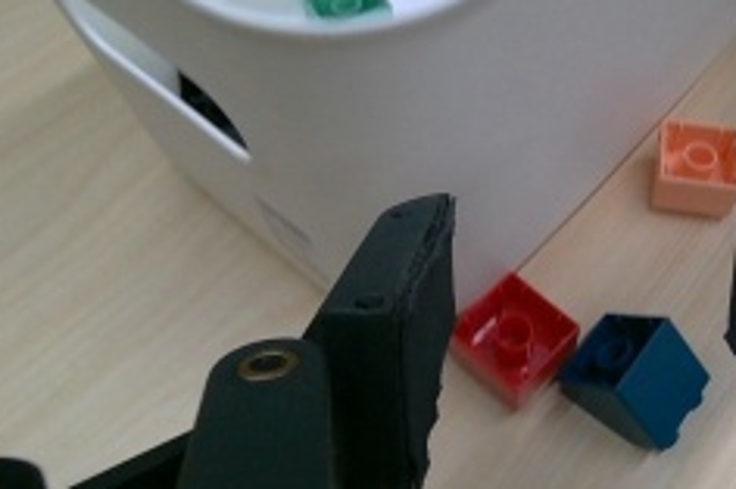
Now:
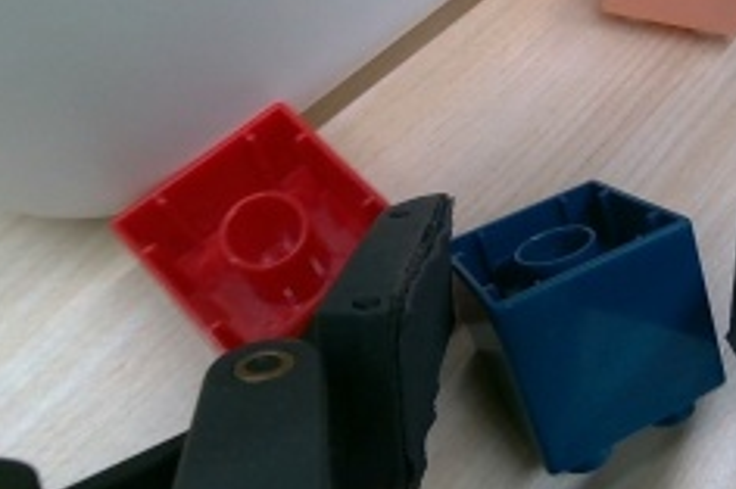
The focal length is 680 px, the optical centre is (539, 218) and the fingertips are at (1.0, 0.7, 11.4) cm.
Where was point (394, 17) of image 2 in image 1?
[555, 221]
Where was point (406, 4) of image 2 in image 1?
[560, 215]
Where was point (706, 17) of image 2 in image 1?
[708, 206]
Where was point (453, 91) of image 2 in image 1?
[579, 253]
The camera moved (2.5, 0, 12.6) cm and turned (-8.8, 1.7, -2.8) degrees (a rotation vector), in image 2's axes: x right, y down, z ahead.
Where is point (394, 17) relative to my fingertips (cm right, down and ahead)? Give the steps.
Match in image 1: (555, 221)
Lens distortion: small
Corrected for the turn = (555, 221) rotated by (8.8, -1.7, 2.8) degrees = (537, 116)
Disparity in x = 537 - 394 = 143 px
Pixels from centre = 537 - 539 = -2 px
Depth = (focal length * move right - pixels from centre * move ahead) / disparity = (680 * 2.5 - (-2) * 12.6) / 143 = (1700 - (-25.2)) / 143 = 1725.2 / 143 = 12.1 cm
Right of the camera = (x - centre x) * depth / focal length = (394 - 539) * 12.1 / 680 = -2.6 cm
Down from the camera = (y - centre y) * depth / focal length = (17 - 218) * 12.1 / 680 = -3.6 cm
Offset = (right, down, depth) - fingertips = (-2.6, -3.6, 12.1) - (1.0, 0.7, 11.4) = (-3.6, -4.3, 0.7) cm
Is that point where the fingertips would close? no
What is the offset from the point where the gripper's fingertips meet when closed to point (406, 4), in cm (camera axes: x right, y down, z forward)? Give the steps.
Match in image 1: (560, 215)
Lens distortion: small
Corrected for the turn = (560, 215) rotated by (8.8, -1.7, 2.8) degrees = (543, 110)
Disparity in x = 543 - 406 = 137 px
Pixels from centre = 543 - 539 = 4 px
Depth = (focal length * move right - pixels from centre * move ahead) / disparity = (680 * 2.5 - 4 * 12.6) / 137 = (1700 - 50.4) / 137 = 1649.6 / 137 = 12.0 cm
Right of the camera = (x - centre x) * depth / focal length = (406 - 539) * 12.0 / 680 = -2.3 cm
Down from the camera = (y - centre y) * depth / focal length = (4 - 218) * 12.0 / 680 = -3.8 cm
Offset = (right, down, depth) - fingertips = (-2.3, -3.8, 12.0) - (1.0, 0.7, 11.4) = (-3.3, -4.5, 0.6) cm
Is that point where the fingertips would close? no
